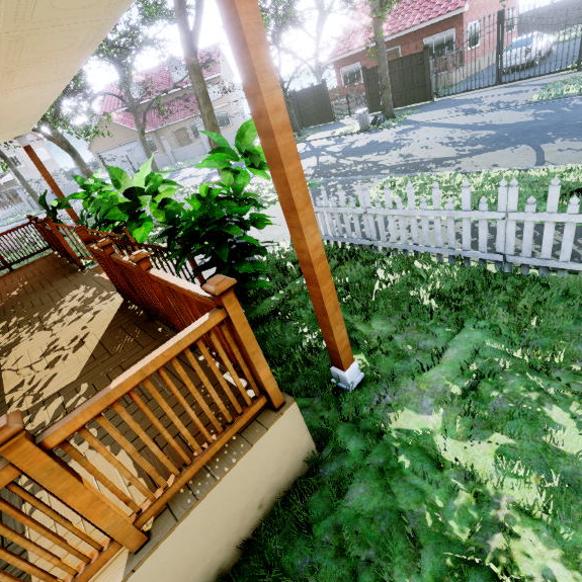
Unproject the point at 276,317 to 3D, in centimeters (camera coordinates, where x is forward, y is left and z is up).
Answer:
(473, 20, -38)

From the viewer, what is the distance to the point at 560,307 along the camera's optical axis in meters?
3.43

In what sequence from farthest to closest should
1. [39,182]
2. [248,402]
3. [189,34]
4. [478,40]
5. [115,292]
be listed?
[39,182] → [478,40] → [189,34] → [115,292] → [248,402]

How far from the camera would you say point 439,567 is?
1955 millimetres

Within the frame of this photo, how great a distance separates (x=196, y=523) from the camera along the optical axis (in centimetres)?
198

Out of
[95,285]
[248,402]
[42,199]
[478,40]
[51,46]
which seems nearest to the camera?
[248,402]

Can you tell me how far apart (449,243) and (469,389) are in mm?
2352

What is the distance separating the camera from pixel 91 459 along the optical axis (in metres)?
2.48

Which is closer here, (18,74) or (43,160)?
(18,74)

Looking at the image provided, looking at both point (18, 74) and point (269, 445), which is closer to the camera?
point (269, 445)

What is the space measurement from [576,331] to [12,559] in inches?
173

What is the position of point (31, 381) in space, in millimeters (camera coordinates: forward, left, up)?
(3704, 2918, -1016)

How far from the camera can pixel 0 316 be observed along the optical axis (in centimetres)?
592

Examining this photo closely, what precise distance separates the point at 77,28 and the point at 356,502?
4.53 meters

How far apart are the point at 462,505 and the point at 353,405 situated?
1.05m

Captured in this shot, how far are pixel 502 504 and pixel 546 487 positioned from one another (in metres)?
0.32

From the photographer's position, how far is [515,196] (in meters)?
3.65

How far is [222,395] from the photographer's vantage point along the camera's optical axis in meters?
2.63

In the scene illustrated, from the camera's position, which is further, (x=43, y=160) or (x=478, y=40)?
(x=43, y=160)

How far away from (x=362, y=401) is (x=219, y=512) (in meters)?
1.58

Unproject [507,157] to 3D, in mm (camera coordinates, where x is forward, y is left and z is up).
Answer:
(7917, -5362, 3303)

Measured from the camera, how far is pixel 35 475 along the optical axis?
1398 mm

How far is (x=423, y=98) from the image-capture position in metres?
17.9
